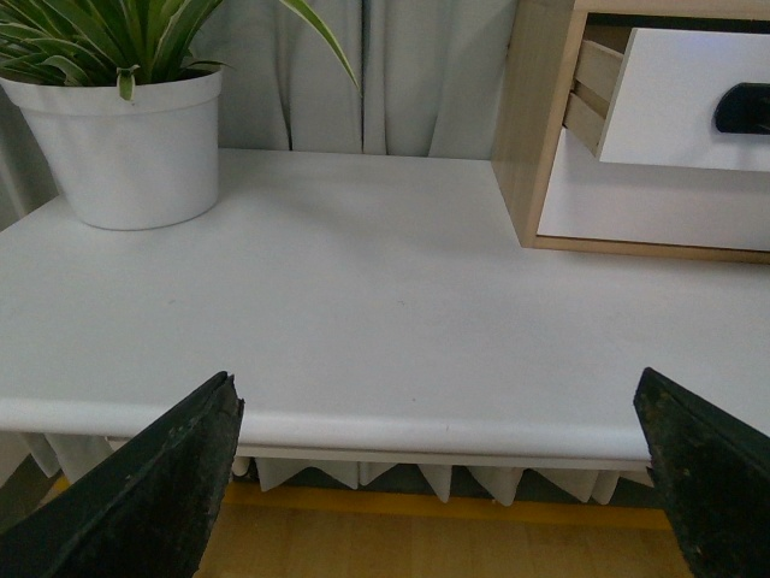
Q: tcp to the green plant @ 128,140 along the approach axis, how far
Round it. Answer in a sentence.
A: The green plant @ 128,140 is 35 cm ahead.
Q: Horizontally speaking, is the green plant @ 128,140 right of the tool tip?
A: nope
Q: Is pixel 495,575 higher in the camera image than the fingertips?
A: Nope.
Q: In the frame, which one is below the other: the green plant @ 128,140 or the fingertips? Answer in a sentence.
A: In the frame, the fingertips are below the green plant @ 128,140.
